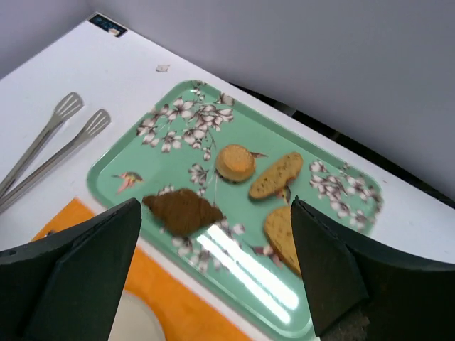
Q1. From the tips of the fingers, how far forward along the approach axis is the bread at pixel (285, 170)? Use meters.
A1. Estimated 0.214 meters.

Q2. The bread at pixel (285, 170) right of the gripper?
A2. Yes

